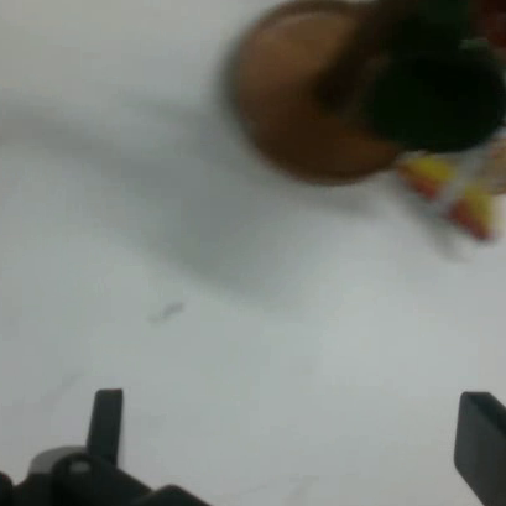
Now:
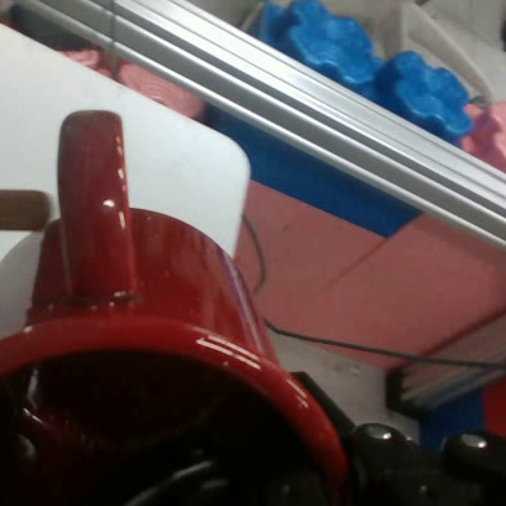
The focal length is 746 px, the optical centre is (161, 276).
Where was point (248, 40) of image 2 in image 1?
out of view
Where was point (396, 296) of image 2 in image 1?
out of view
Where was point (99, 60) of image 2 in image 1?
out of view
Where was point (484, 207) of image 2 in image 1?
out of view
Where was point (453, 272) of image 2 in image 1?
out of view
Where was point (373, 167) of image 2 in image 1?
out of view
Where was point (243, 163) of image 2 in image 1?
out of view
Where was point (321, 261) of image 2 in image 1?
out of view
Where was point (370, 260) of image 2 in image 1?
out of view
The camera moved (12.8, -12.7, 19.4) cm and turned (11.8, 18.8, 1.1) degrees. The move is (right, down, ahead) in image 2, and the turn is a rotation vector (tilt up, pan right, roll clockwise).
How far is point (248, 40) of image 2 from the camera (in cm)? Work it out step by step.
In image 1: out of view, so can't triangulate
Estimated depth: about 82.9 cm
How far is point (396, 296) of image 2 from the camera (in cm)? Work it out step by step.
In image 1: out of view, so can't triangulate
Estimated depth: about 115.0 cm
